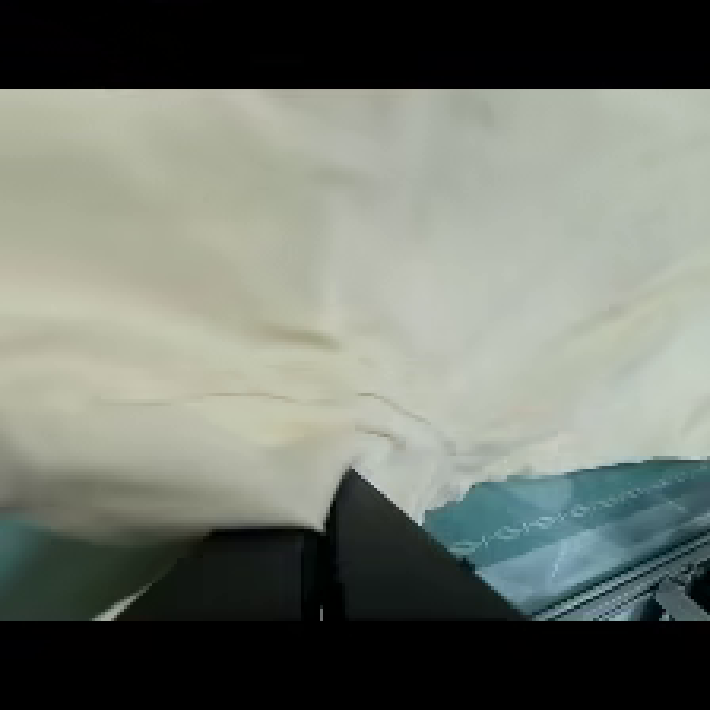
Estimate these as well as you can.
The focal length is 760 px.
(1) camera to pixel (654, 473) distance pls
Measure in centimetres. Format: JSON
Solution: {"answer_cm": 47.3}
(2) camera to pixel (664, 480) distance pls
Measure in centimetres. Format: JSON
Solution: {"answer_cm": 49.1}
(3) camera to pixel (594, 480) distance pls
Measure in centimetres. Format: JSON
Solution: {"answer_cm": 41.4}
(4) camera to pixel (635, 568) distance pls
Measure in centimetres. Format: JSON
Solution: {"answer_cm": 52.8}
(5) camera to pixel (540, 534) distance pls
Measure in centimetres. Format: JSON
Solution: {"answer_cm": 39.8}
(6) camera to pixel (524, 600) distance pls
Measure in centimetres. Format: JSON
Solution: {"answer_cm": 42.2}
